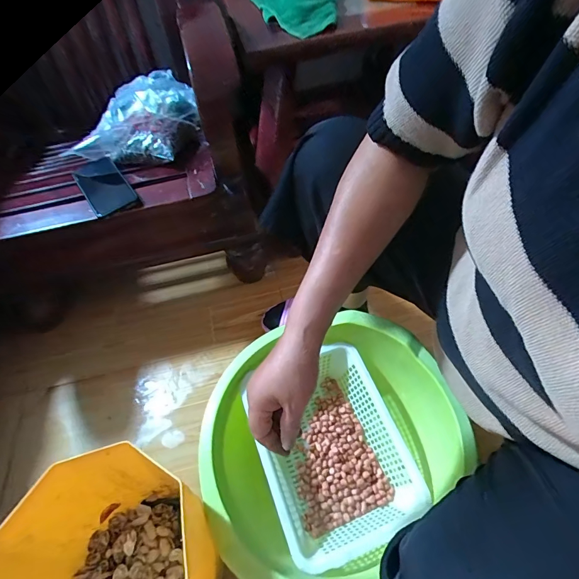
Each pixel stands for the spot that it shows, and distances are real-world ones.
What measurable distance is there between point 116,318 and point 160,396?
26.7 centimetres

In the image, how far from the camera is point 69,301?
0.868 m

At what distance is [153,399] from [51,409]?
0.735ft

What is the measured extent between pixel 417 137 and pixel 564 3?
13.2cm

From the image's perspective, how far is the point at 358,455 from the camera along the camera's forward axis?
60.9 cm

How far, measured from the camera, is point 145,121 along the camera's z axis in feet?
2.366

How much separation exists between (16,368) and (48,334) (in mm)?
104

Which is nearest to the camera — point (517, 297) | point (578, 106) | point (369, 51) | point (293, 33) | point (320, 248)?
point (578, 106)

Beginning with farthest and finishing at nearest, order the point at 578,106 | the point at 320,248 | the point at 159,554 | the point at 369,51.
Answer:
1. the point at 369,51
2. the point at 159,554
3. the point at 320,248
4. the point at 578,106

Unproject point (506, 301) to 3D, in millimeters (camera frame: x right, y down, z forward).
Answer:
(142, 8, 230)

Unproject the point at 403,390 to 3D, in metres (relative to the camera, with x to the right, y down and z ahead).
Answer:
(0.202, 0.178, 0.622)

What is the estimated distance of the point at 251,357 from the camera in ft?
1.954

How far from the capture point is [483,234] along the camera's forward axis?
238 millimetres

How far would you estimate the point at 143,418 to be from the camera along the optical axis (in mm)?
727

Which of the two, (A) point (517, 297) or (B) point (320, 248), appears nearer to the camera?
(A) point (517, 297)

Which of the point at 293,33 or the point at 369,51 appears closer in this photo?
the point at 293,33

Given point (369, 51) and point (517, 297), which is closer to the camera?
point (517, 297)

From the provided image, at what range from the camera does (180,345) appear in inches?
32.54

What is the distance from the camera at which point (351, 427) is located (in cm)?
63.3

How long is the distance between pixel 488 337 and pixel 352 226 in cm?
15.4

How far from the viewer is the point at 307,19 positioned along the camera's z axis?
58.6cm

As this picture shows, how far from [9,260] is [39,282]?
0.290 ft

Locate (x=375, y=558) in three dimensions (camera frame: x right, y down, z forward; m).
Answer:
(0.122, 0.381, 0.498)
